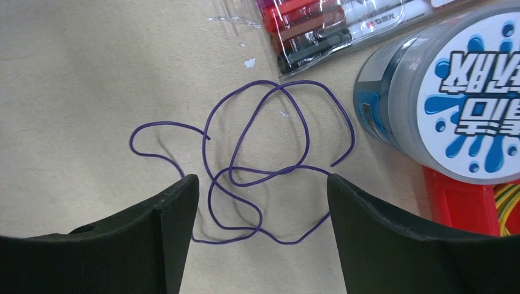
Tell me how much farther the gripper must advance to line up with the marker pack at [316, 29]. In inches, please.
2.2 in
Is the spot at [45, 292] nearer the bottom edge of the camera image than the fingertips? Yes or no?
yes
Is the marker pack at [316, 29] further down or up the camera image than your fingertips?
up
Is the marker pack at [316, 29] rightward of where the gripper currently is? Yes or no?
yes
